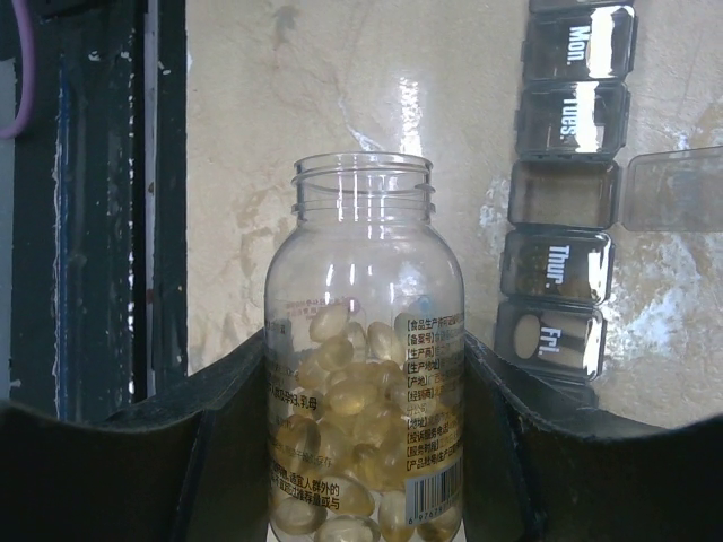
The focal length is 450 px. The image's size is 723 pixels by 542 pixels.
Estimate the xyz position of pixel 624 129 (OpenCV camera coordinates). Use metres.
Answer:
(0.094, -0.055, 0.162)

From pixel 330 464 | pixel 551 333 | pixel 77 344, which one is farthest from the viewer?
pixel 77 344

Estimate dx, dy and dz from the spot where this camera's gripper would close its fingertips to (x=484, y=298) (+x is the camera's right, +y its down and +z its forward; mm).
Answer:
(53, -9, 51)

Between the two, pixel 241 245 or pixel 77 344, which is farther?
pixel 77 344

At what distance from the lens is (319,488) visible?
3.75 inches

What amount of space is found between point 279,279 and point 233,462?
4.2 centimetres

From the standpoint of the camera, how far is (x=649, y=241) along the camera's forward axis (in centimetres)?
17.7

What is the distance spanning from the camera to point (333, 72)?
0.761ft

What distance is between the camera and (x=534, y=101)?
17.4 centimetres

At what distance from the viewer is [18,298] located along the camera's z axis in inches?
12.08

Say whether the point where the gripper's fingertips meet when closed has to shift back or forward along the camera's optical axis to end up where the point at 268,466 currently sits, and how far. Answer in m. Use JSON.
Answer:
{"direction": "back", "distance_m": 0.034}

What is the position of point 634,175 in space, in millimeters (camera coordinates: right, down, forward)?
(108, -42, 180)

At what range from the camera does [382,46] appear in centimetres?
22.3

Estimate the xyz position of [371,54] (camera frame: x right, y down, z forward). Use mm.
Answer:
(0, -113, 225)

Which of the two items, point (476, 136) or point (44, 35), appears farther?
point (44, 35)

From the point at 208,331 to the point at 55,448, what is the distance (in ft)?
0.739

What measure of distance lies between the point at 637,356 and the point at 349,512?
0.141 metres

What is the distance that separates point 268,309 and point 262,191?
14.9cm

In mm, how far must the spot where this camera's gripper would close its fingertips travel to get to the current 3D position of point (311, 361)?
52

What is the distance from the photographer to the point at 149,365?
0.274m

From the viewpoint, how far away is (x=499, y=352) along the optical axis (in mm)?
182

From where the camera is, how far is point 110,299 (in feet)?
0.921

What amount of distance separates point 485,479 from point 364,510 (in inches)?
1.07

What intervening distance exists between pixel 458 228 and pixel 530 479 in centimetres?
14.7

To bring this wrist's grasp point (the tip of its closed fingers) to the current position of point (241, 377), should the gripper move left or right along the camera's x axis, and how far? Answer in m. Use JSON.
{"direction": "left", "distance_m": 0.026}

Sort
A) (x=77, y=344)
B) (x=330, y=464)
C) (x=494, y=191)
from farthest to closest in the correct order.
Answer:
(x=77, y=344), (x=494, y=191), (x=330, y=464)

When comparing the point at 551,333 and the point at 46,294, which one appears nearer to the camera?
the point at 551,333
